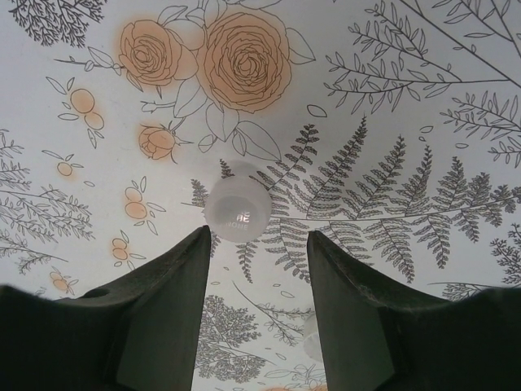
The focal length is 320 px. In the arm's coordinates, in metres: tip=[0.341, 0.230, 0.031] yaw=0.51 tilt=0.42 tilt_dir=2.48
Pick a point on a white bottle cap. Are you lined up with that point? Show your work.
White bottle cap: pixel (238, 209)
Spot straight below the gripper: (262, 223)
Gap right in the picture ≈ -0.012 m
Gap up in the picture ≈ 0.007 m
Picture right, in the arm's axes = (cos(yaw), sin(yaw)) = (cos(0.51), sin(0.51)) = (0.873, 0.488)
Picture up, in the arm's axes = (-sin(yaw), cos(yaw)) = (-0.488, 0.873)
Move = gap right × picture right + gap up × picture up = -0.012 × (0.873, 0.488) + 0.007 × (-0.488, 0.873) = (-0.014, 0.000) m
Goal = tip + move = (0.341, 0.230) + (-0.014, 0.000) = (0.327, 0.230) m
Distance to move = √((-0.014)² + 0.000²) = 0.014 m
Lined up (within 0.02 m)? 0.014 < 0.02, so yes
